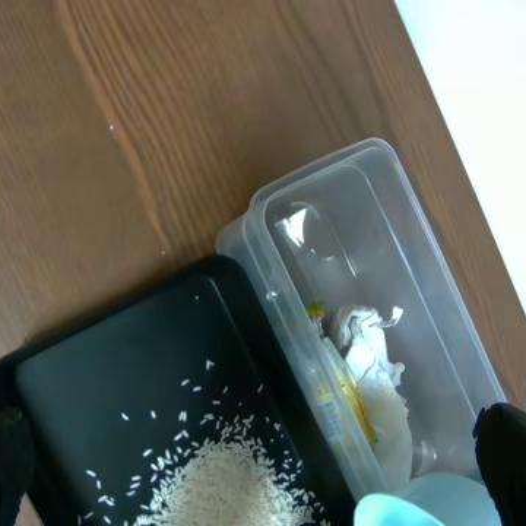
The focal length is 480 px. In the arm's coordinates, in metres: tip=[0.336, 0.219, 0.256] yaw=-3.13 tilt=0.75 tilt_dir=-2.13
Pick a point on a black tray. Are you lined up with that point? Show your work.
Black tray: pixel (103, 382)
Spot straight below the gripper: (75, 363)
Gap right in the image ~ 0.020 m
Gap up in the image ~ -0.013 m
Image right, in the arm's axes = (cos(yaw), sin(yaw)) = (cos(-3.13), sin(-3.13)) = (-1.000, -0.012)
Image up, in the arm's axes = (-sin(yaw), cos(yaw)) = (0.012, -1.000)
Move = gap right * image right + gap up * image up = 0.020 * (-1.000, -0.012) + (-0.013) * (0.012, -1.000) = (-0.020, 0.013) m
Goal = tip + move = (0.336, 0.219) + (-0.020, 0.013) = (0.316, 0.232) m
Length of the move = sqrt((-0.020)**2 + 0.013**2) = 0.024 m
Lined up (within 0.02 m)? 0.024 >= 0.02, so no
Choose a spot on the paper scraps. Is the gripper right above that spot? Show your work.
Paper scraps: pixel (371, 344)
Spot straight below the gripper: (75, 363)
Gap right in the image ~ 0.224 m
Gap up in the image ~ 0.015 m
Image right, in the arm's axes = (cos(yaw), sin(yaw)) = (cos(-3.13), sin(-3.13)) = (-1.000, -0.012)
Image up, in the arm's axes = (-sin(yaw), cos(yaw)) = (0.012, -1.000)
Move = gap right * image right + gap up * image up = 0.224 * (-1.000, -0.012) + 0.015 * (0.012, -1.000) = (-0.224, -0.018) m
Goal = tip + move = (0.336, 0.219) + (-0.224, -0.018) = (0.112, 0.201) m
Length of the move = sqrt((-0.224)**2 + (-0.018)**2) = 0.225 m
Lined up (within 0.02 m)? 0.225 >= 0.02, so no
